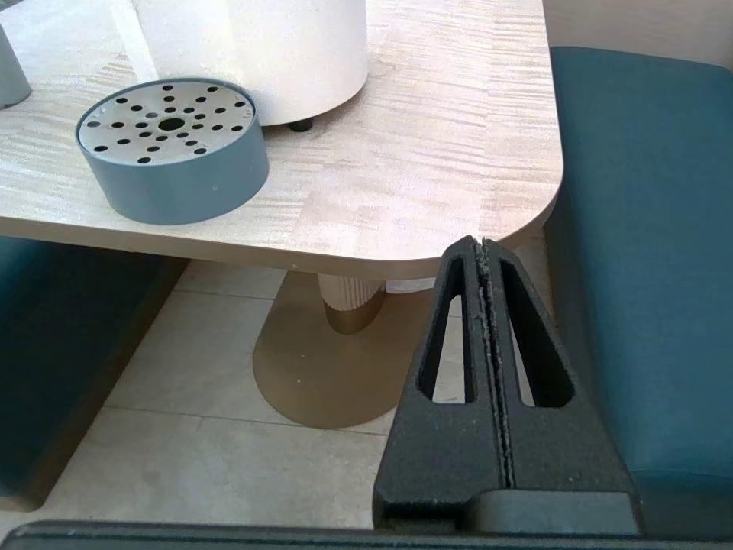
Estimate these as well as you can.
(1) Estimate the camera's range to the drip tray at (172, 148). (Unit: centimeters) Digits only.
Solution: 31.5
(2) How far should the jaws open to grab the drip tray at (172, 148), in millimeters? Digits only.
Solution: 110
